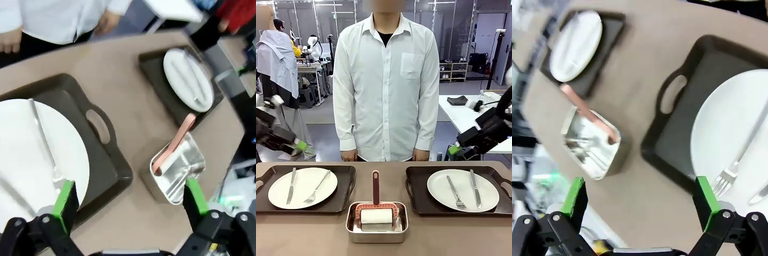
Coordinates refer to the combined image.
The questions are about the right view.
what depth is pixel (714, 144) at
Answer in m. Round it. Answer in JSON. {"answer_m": 0.32}
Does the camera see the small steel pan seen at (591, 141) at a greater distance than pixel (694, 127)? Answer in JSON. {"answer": true}
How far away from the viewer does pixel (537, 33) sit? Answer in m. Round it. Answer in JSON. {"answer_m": 1.37}
